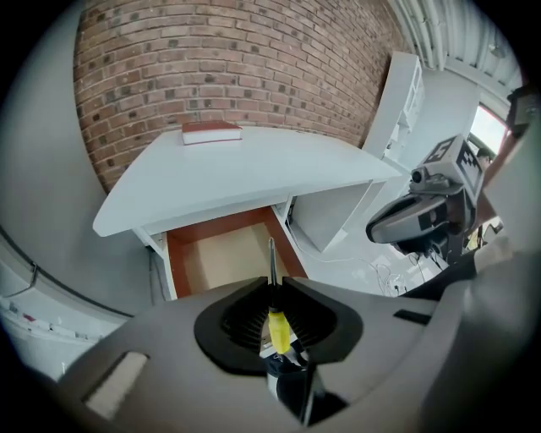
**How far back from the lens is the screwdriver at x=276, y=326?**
106 millimeters

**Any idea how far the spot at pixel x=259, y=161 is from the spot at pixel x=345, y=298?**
255 millimeters

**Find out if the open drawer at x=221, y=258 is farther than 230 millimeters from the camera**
yes

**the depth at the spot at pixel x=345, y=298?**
61 millimeters

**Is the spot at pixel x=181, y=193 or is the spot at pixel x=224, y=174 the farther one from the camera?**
the spot at pixel x=224, y=174

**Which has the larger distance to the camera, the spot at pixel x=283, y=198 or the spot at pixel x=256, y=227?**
the spot at pixel x=256, y=227

